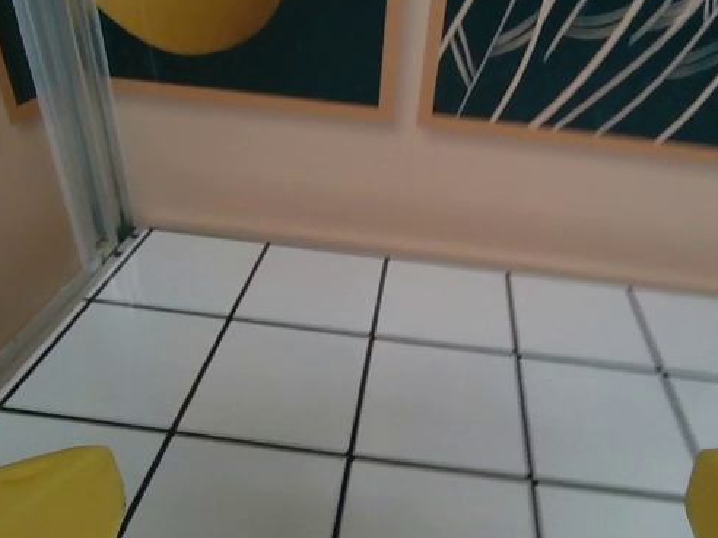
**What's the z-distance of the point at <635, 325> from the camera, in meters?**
0.420 meters.

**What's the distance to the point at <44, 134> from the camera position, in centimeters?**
Depth: 45.5 centimeters.

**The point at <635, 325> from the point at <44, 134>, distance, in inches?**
That's roughly 18.6 inches.

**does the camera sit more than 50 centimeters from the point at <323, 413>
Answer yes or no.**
no

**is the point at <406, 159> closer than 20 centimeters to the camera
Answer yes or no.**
no

